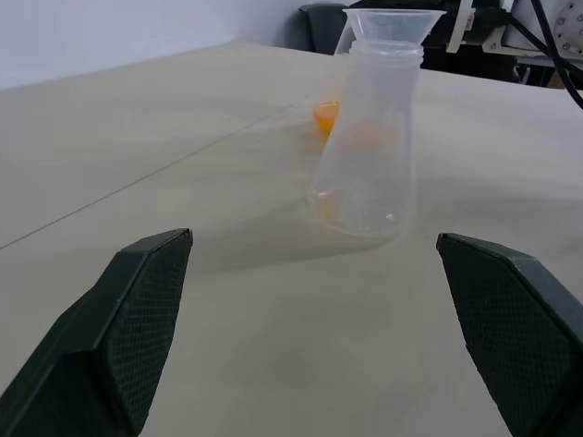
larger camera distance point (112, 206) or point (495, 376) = point (112, 206)
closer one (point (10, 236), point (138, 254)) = point (138, 254)
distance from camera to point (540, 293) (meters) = 0.065
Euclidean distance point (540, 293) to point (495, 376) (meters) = 0.022
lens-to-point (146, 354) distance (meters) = 0.070
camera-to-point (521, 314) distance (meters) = 0.067
